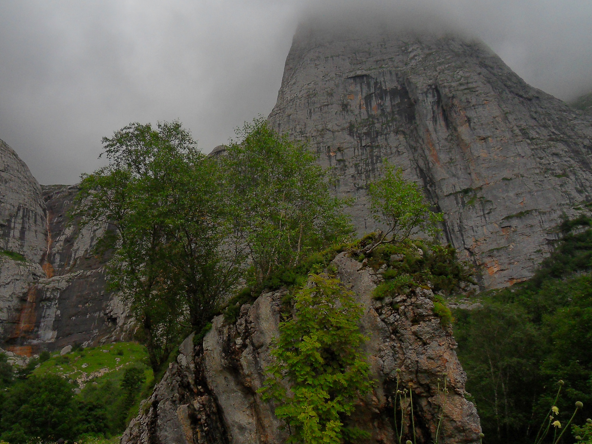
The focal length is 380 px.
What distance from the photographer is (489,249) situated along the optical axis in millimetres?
81304

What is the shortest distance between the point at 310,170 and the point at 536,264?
72.9 metres

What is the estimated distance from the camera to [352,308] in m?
10.3

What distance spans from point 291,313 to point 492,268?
7776cm

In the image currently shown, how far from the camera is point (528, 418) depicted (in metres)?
22.8

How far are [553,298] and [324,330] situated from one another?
34.4 m

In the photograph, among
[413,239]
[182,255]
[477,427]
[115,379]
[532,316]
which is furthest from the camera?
[115,379]

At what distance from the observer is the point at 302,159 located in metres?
19.8

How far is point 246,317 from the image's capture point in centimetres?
1399

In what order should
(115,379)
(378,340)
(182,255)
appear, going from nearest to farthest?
(378,340) < (182,255) < (115,379)

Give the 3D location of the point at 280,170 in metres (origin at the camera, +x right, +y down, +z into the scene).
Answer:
(-0.84, -2.68, 19.92)

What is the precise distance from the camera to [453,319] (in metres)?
11.1

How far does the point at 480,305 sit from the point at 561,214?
3677cm

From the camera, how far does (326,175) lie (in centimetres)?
2246

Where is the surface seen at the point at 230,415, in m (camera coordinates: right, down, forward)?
(-2.30, 6.69, 12.71)

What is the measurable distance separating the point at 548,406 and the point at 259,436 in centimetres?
1637

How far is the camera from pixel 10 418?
31.7 metres

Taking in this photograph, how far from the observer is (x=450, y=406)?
9360 mm

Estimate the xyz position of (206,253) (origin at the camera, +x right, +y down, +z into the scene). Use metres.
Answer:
(-4.45, 1.57, 18.39)

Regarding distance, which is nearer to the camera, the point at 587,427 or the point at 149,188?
the point at 587,427

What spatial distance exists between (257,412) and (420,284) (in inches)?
266

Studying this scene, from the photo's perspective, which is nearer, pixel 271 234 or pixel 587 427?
pixel 587 427

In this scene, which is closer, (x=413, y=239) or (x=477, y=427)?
(x=477, y=427)
